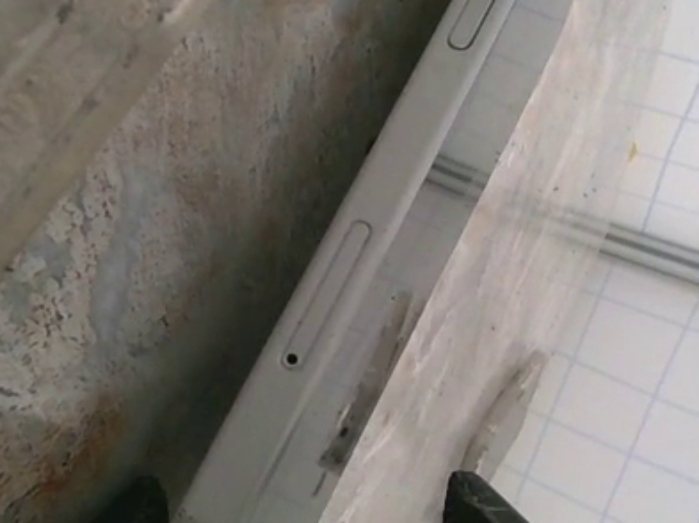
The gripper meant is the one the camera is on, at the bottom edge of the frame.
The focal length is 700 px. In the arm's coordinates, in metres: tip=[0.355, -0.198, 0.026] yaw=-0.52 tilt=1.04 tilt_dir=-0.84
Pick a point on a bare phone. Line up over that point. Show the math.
Bare phone: at (351, 305)
Going straight down, the gripper lands at: (190, 446)
Offset right in the picture ≈ 0.013 m
Offset up in the picture ≈ 0.029 m
Picture right, in the arm's axes = (cos(yaw), sin(yaw)) = (cos(-0.52), sin(-0.52)) = (0.868, -0.497)
Picture up, in the arm's axes = (-sin(yaw), cos(yaw)) = (0.497, 0.868)
Move = offset right · picture right + offset up · picture up = 0.013 · (0.868, -0.497) + 0.029 · (0.497, 0.868) = (0.026, 0.019) m
Target = tip + move = (0.355, -0.198) + (0.026, 0.019) = (0.381, -0.179) m
Length of the move = √(0.026² + 0.019²) = 0.032 m
Lined up before the move (within 0.02 m)? 0.032 ≥ 0.02, so no
